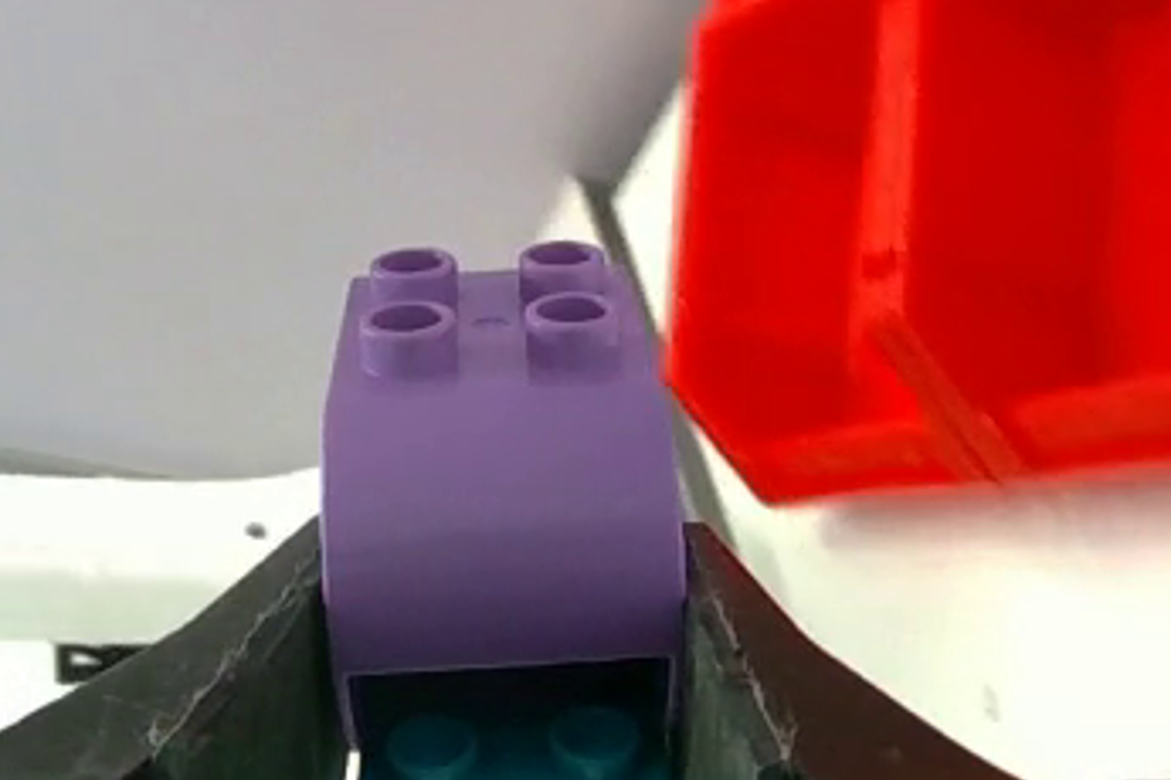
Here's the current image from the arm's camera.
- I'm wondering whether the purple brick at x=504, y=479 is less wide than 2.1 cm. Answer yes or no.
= no
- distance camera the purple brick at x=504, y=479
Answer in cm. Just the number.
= 12.0
